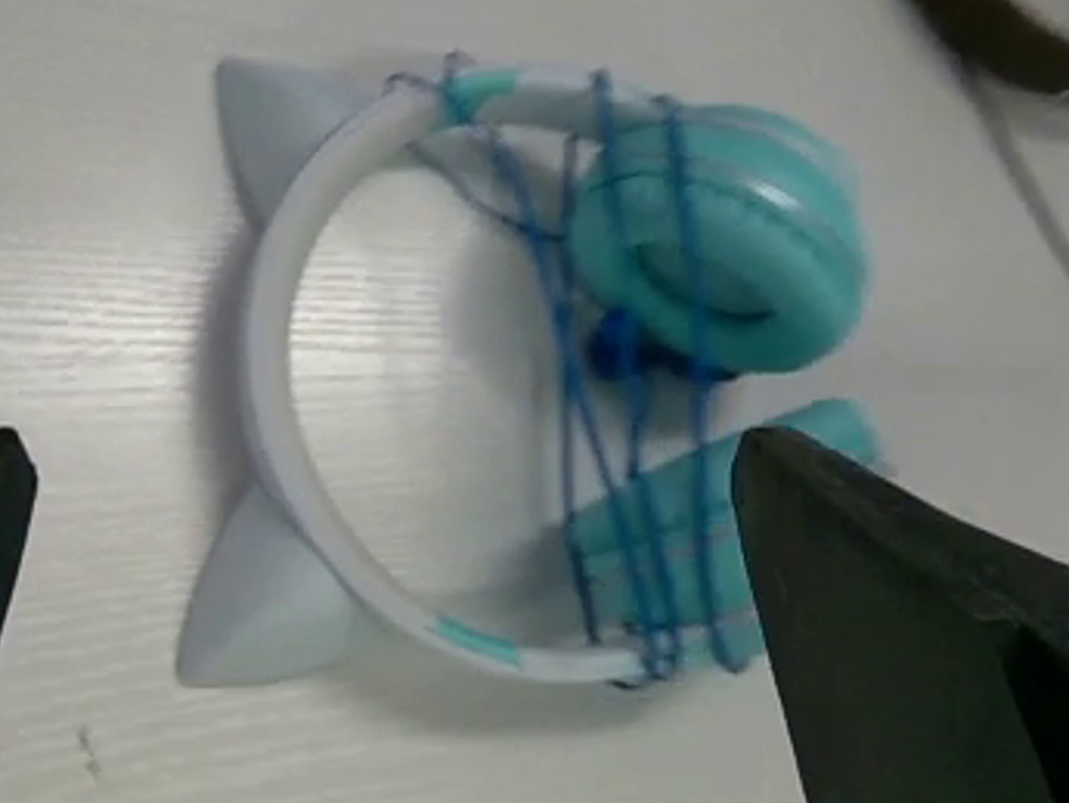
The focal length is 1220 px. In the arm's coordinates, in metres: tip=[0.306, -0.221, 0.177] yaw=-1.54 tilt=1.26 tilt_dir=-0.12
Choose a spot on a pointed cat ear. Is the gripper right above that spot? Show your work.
Pointed cat ear: at (280, 113)
Going straight down, the gripper lands at: (103, 593)
Offset right in the picture: about 0.039 m
Offset up in the picture: about 0.140 m
Picture right, in the arm's axes = (cos(yaw), sin(yaw)) = (cos(-1.54), sin(-1.54)) = (0.031, -1.000)
Picture up, in the arm's axes = (-sin(yaw), cos(yaw)) = (1.000, 0.031)
Move = offset right * picture right + offset up * picture up = 0.039 * (0.031, -1.000) + 0.140 * (1.000, 0.031) = (0.141, -0.035) m
New position = tip + move = (0.306, -0.221) + (0.141, -0.035) = (0.447, -0.256) m
Distance to move = sqrt(0.141^2 + (-0.035)^2) = 0.145 m
Lined up (within 0.02 m)? 0.145 >= 0.02, so no
